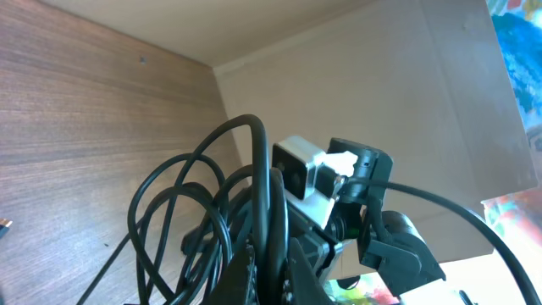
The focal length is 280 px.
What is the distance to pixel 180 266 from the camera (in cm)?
52.0

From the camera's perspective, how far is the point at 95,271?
36.6 cm

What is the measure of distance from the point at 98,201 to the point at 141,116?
7.62 inches

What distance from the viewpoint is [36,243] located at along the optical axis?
31.1 cm

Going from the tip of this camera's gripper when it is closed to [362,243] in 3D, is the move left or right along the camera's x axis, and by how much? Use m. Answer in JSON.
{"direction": "right", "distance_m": 0.098}

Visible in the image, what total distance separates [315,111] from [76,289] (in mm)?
711

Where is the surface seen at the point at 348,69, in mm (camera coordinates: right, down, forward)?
(231, -250, 822)

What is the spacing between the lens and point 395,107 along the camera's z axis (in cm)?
80.1

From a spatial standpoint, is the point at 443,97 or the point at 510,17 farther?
the point at 510,17

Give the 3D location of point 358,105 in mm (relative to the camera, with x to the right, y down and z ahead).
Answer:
(262, -144, 826)

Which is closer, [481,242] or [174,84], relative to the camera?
[174,84]

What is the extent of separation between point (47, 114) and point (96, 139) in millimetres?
72

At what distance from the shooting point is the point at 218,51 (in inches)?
30.91

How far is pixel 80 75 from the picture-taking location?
1.399 feet

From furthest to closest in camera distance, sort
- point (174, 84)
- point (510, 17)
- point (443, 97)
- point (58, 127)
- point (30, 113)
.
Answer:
point (510, 17), point (443, 97), point (174, 84), point (58, 127), point (30, 113)

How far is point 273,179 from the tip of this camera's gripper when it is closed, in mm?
27

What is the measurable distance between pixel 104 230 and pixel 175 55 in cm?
48.3

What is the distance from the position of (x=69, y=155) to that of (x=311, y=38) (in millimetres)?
705

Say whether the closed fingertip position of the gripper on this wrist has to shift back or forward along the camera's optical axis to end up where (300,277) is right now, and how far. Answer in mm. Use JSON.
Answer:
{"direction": "back", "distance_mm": 30}

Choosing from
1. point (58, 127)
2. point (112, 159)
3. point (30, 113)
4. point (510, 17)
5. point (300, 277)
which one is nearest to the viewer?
point (300, 277)

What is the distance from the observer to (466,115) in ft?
2.491

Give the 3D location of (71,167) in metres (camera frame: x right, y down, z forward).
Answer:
(-0.274, 0.019, 0.373)

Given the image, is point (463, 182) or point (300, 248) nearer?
point (300, 248)

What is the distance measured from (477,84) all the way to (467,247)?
468 mm

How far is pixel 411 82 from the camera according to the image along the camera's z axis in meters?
0.784

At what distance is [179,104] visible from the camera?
0.670 m

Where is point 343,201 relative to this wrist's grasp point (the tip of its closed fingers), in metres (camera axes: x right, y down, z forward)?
(0.076, 0.016, 0.191)
